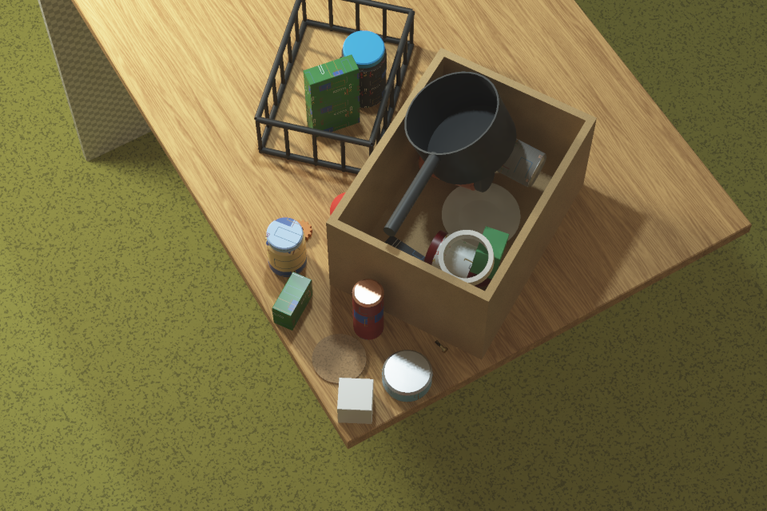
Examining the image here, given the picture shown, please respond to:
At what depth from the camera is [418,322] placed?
9.562ft

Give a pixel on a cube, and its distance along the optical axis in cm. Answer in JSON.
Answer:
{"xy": [355, 401], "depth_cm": 280.8}

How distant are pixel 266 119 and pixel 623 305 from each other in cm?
132.4

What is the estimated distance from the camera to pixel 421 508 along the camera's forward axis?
3775 millimetres

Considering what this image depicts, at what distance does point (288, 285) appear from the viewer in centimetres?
291.2

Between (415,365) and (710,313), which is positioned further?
(710,313)

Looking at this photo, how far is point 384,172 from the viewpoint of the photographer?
115.12 inches

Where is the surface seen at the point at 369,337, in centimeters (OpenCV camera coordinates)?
(-2.4, 14.0, 291.1)

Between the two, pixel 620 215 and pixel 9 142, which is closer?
pixel 620 215

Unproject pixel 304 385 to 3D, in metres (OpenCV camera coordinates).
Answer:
(-0.182, 0.300, 3.917)

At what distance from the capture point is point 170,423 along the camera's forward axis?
3.872m

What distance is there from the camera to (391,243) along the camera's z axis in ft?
9.878

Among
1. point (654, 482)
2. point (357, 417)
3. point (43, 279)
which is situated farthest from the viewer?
point (43, 279)

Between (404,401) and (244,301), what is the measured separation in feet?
4.009

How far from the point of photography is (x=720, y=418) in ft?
12.720

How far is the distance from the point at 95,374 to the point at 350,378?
49.71 inches

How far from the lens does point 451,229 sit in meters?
3.009

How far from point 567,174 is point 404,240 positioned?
331 mm
